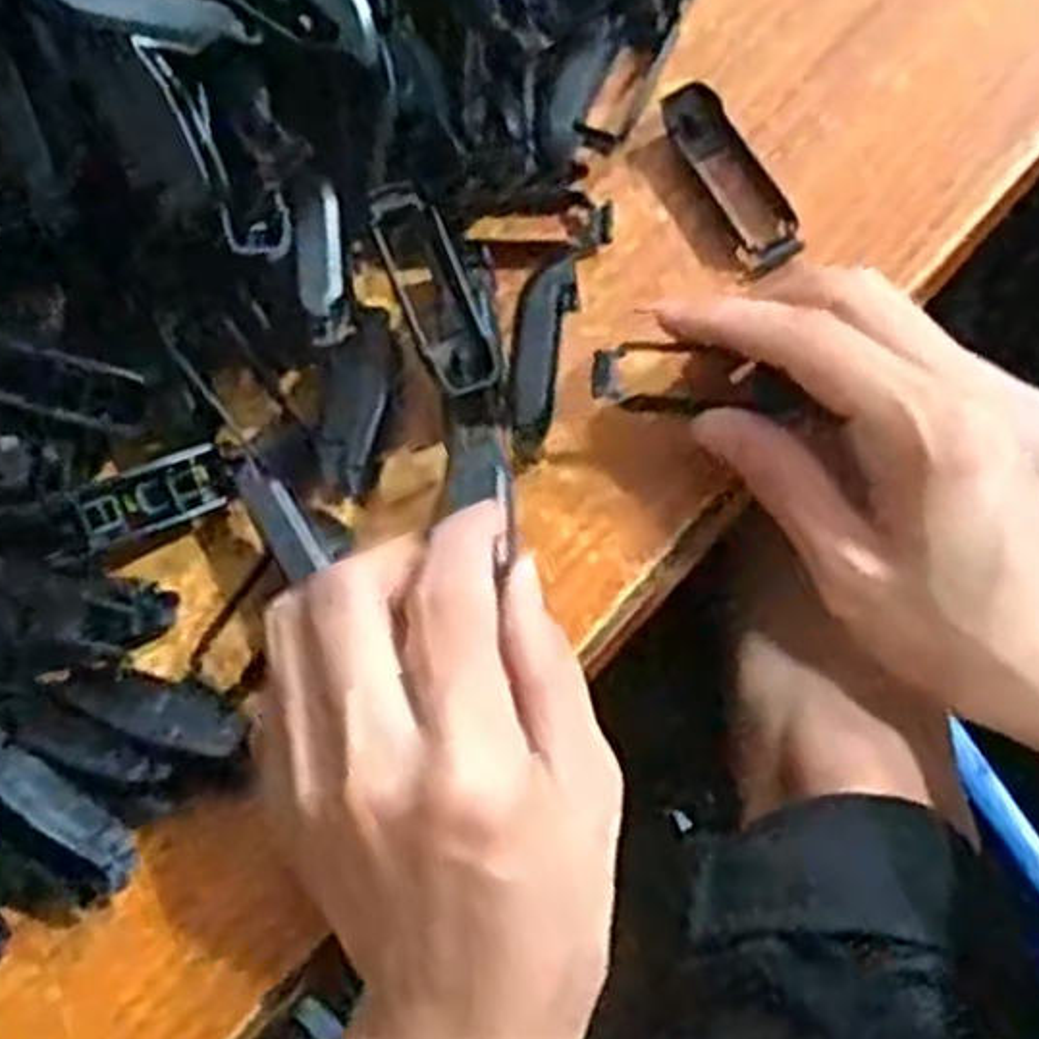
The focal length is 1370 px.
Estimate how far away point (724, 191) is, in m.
0.374
